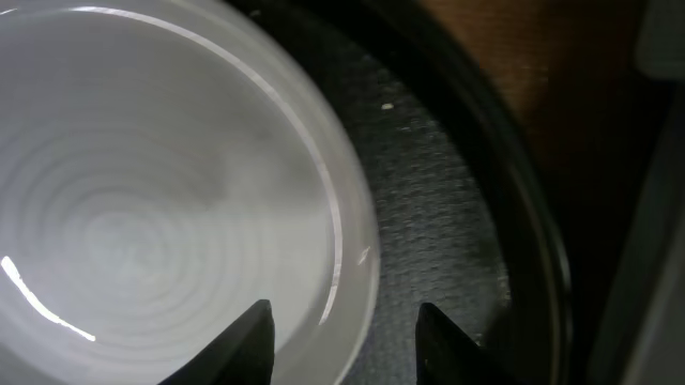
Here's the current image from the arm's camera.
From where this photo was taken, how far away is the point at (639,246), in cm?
12
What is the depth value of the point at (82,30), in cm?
11
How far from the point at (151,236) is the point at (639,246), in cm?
18
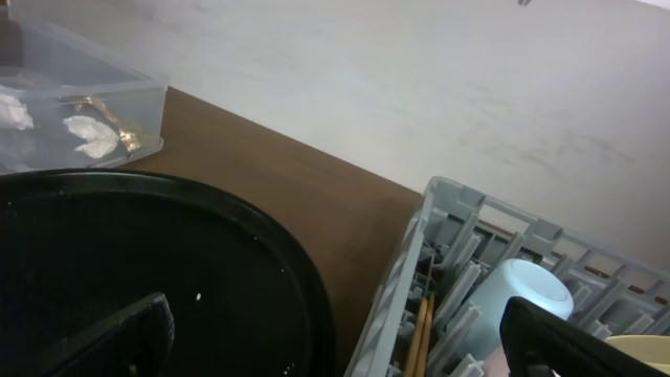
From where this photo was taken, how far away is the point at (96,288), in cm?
27
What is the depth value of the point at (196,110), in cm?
66
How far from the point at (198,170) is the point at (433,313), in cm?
35
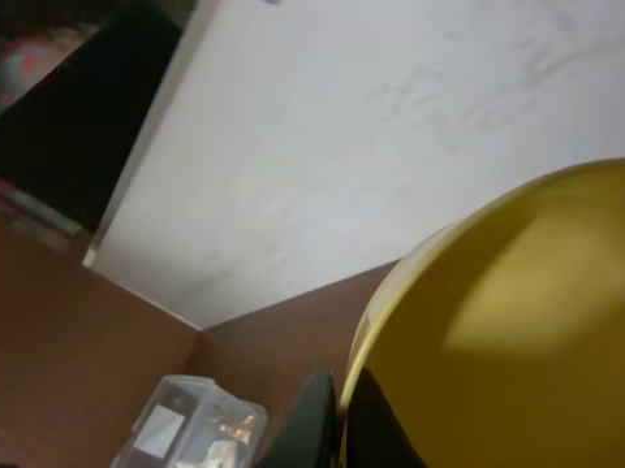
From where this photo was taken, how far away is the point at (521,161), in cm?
40
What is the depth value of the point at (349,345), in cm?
58
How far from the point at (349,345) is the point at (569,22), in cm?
44
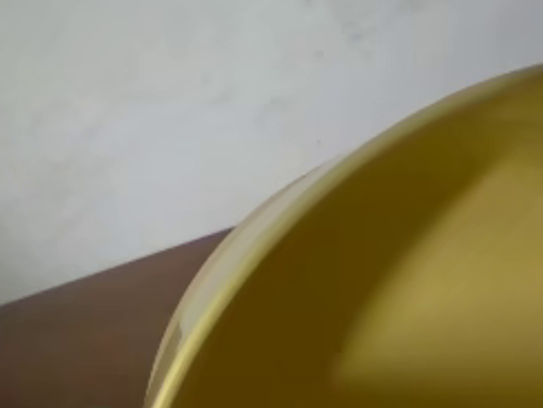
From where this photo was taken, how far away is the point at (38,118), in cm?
64
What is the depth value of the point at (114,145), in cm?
64
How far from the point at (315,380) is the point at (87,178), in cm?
60
